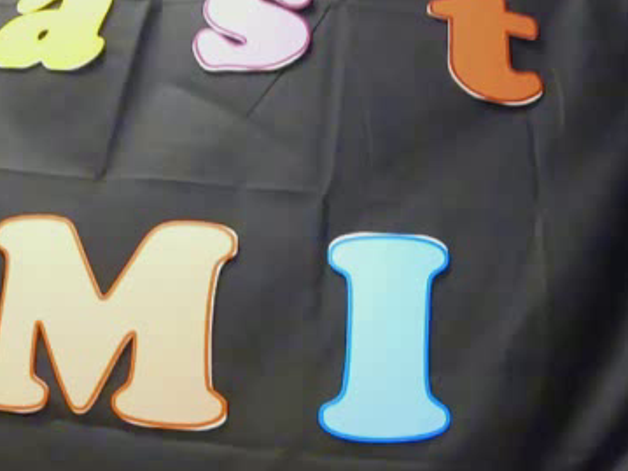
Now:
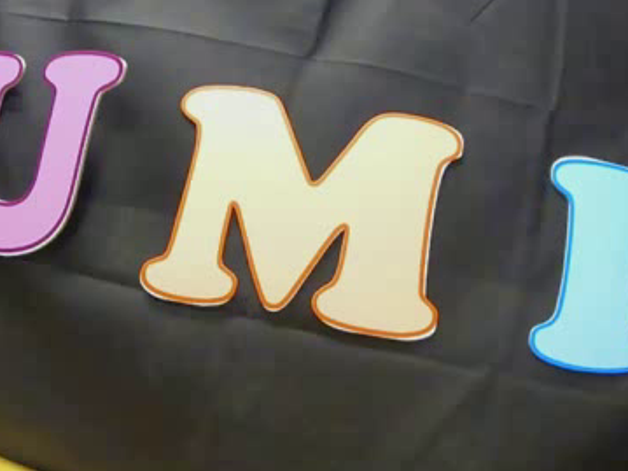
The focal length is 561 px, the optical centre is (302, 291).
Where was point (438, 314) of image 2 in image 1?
[226, 403]
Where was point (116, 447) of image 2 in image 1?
out of view
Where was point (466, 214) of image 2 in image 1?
[245, 307]
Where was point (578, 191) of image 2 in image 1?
[356, 269]
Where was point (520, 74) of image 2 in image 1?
[293, 161]
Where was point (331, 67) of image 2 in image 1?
[118, 185]
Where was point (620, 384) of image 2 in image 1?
[425, 449]
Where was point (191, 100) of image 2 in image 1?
[0, 232]
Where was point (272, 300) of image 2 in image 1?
[77, 404]
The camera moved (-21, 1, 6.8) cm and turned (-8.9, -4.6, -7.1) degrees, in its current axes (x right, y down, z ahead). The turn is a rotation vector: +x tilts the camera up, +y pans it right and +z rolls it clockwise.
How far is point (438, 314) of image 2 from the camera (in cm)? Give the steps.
Same point in image 1: (226, 403)
Lens distortion: too large to triangulate
Estimated depth ≈ 63.8 cm
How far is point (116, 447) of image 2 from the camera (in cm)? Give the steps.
Same point in image 1: out of view, so can't triangulate
Estimated depth ≈ 64.6 cm
